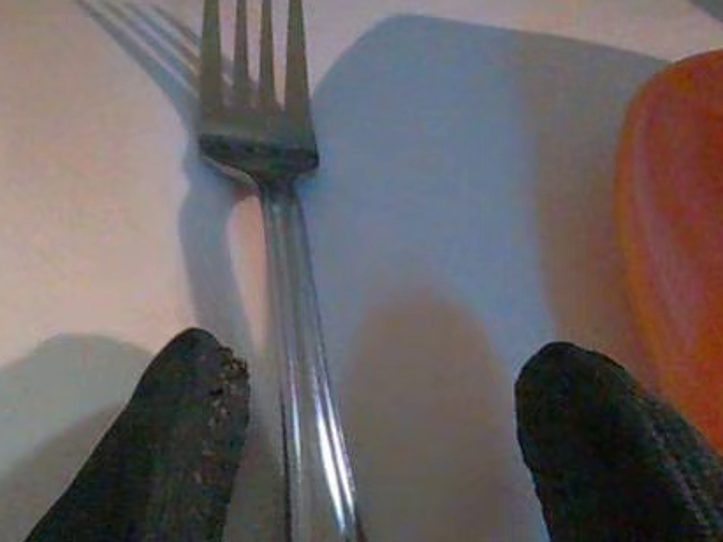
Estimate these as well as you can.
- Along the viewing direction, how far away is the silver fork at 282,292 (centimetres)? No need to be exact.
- Roughly 13 centimetres from the viewpoint.
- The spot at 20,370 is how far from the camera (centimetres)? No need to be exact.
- The depth is 11 centimetres.
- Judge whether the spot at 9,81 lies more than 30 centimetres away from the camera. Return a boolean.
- false
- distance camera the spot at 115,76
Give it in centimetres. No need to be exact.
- The spot at 115,76 sits about 16 centimetres away.
